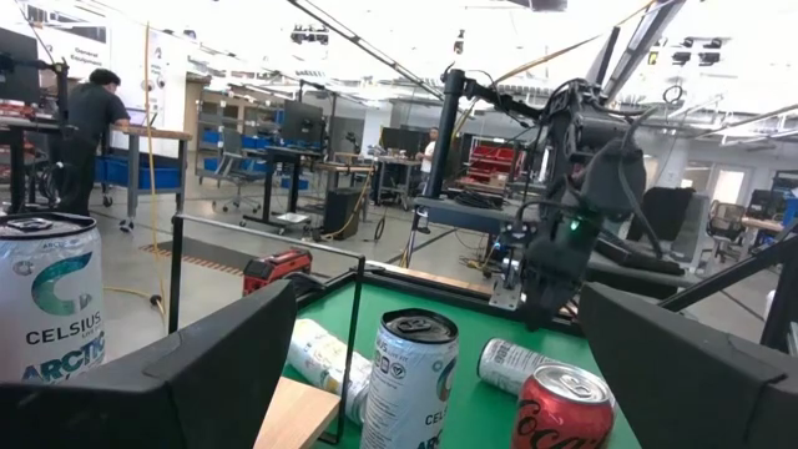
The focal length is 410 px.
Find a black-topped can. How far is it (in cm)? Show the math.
Location: (417, 334)
Edge pixels: (371, 375), (451, 388)
Size in the image = √((451 - 371)² + (388 - 375)²) = 81 px
Real size ≈ 5.4 cm
Depth = focal length × real size / size in the image = 410 × 5.4 / 81 = 27.3 cm
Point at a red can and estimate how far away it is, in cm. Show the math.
Location: (564, 419)
Edge pixels: (519, 406), (611, 406)
Size in the image = 611 - 519 = 92 px
Real size ≈ 6.3 cm
Depth = focal length × real size / size in the image = 410 × 6.3 / 92 = 28.1 cm
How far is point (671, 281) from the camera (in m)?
1.004
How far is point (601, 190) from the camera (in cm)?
41.8
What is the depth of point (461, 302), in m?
0.778
